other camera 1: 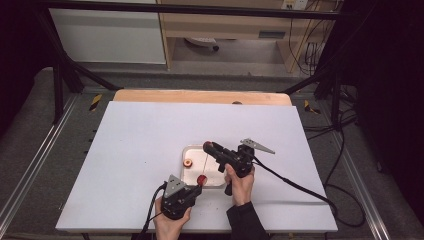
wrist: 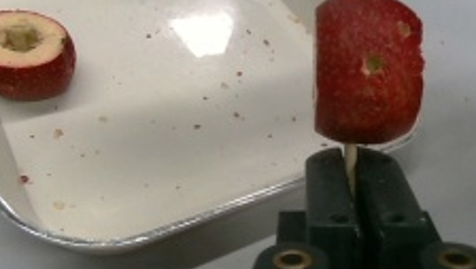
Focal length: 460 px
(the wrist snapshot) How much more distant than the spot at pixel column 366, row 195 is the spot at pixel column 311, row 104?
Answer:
Around 10.4 centimetres, I think.
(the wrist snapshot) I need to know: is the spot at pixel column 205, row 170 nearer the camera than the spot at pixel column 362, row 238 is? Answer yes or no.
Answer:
No.
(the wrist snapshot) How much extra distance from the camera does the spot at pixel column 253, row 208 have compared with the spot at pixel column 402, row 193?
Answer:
The spot at pixel column 253, row 208 is farther by 7.2 centimetres.
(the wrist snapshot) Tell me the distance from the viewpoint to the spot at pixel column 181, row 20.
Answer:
The depth is 20.6 centimetres.
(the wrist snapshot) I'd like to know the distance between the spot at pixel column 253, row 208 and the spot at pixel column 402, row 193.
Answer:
Roughly 7.7 centimetres.
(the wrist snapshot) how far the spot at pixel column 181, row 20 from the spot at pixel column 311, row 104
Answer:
That's roughly 6.8 centimetres.
